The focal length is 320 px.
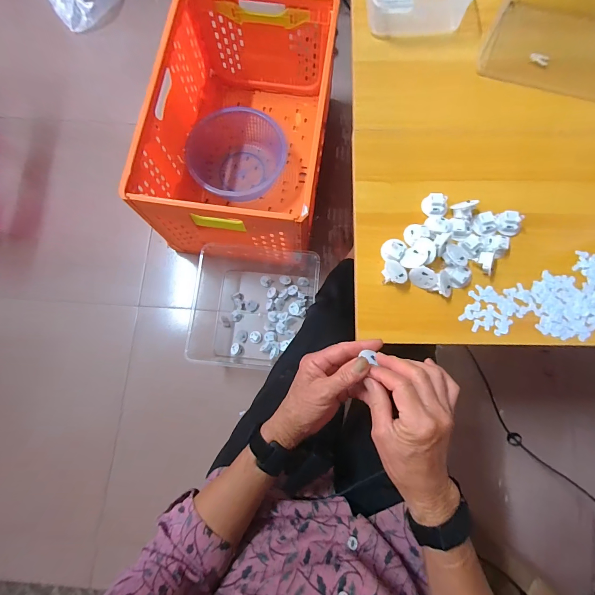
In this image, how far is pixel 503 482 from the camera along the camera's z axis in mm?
791

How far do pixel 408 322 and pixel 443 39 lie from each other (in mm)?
436

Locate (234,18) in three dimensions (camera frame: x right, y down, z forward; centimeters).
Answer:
(-16.8, -73.7, 85.8)

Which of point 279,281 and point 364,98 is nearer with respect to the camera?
point 364,98

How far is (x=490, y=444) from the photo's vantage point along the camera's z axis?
0.821 m

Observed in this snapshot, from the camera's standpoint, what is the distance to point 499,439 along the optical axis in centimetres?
81.7

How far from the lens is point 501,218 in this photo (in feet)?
1.323

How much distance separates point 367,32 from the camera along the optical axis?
1.604 feet

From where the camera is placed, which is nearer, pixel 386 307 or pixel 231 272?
pixel 386 307

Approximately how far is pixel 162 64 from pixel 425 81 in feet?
1.980

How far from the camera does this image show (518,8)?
500mm

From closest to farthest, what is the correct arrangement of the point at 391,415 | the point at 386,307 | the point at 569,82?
1. the point at 391,415
2. the point at 386,307
3. the point at 569,82

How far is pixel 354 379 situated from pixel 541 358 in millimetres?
817

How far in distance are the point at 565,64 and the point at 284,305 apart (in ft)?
2.349

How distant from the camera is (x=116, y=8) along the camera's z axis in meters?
1.118

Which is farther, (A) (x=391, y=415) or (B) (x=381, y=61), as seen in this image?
(B) (x=381, y=61)

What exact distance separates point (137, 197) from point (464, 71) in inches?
24.89

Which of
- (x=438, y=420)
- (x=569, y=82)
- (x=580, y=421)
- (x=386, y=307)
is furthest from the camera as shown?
(x=580, y=421)

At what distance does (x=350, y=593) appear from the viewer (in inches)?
11.64

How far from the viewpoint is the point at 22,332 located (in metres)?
1.033

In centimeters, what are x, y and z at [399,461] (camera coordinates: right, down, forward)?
(9.6, 15.6, 29.6)

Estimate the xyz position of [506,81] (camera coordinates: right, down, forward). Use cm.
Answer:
(30.7, -31.6, 46.6)

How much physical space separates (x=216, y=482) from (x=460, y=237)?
0.427m
